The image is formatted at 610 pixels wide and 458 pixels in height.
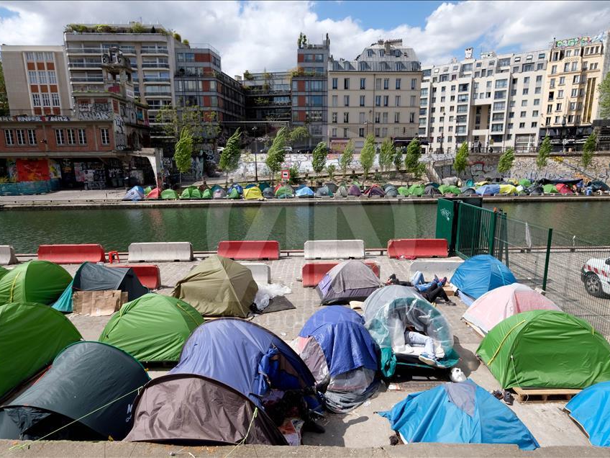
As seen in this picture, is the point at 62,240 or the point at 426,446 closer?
the point at 426,446

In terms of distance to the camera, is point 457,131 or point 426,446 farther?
point 457,131

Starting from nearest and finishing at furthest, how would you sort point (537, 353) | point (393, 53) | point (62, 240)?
point (537, 353) → point (62, 240) → point (393, 53)

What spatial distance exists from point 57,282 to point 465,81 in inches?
3184

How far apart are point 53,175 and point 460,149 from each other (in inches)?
1842

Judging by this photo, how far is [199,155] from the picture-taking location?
4888 centimetres

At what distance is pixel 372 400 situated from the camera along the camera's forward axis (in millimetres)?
6431

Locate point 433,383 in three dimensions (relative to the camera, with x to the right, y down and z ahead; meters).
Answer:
(2.37, 2.84, 6.88)

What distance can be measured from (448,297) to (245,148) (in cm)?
5375

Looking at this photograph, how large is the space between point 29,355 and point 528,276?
476 inches

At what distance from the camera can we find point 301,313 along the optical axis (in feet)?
33.1

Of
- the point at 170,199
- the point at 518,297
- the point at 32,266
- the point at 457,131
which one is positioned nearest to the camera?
the point at 518,297

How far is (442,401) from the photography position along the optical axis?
4.92 meters

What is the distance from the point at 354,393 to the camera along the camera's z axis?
6.40 meters

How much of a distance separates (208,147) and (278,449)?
52.7 m

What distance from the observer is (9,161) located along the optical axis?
135 ft

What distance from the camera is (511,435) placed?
455 centimetres

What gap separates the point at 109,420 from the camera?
5094mm

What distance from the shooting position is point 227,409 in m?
4.59

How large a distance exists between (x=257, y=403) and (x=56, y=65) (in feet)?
239

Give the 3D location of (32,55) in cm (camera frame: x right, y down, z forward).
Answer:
(-4218, -2687, 5897)

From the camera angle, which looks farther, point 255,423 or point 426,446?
point 255,423

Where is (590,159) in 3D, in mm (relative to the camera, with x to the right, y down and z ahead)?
(35313, -8573, 45656)
